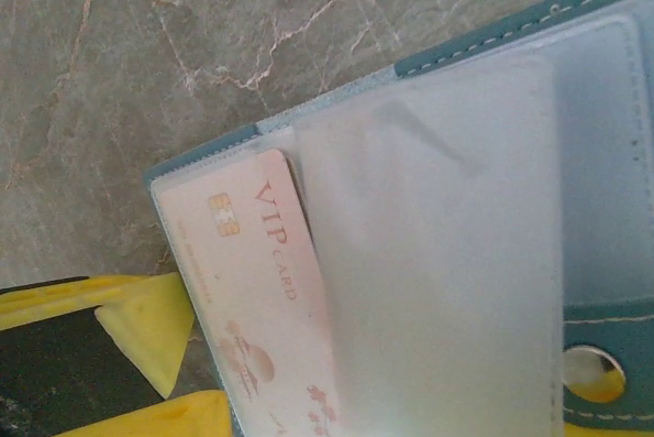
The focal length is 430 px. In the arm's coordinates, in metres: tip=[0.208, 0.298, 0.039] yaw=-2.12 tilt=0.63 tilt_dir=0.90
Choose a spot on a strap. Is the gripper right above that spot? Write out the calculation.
Strap: pixel (649, 362)
Where the gripper would land: (367, 399)
Gap right in the picture ~ 0.047 m
Gap up in the picture ~ 0.022 m
Picture right, in the arm's axes = (cos(yaw), sin(yaw)) = (cos(-2.12), sin(-2.12)) = (-0.522, -0.853)
Picture up, in the arm's axes = (-sin(yaw), cos(yaw)) = (0.853, -0.522)
Move = gap right * picture right + gap up * picture up = 0.047 * (-0.522, -0.853) + 0.022 * (0.853, -0.522) = (-0.006, -0.052) m
New position = tip + move = (0.208, 0.298) + (-0.006, -0.052) = (0.202, 0.246) m
Length of the move = sqrt((-0.006)**2 + (-0.052)**2) = 0.052 m
Lined up (within 0.02 m)? 0.052 >= 0.02, so no
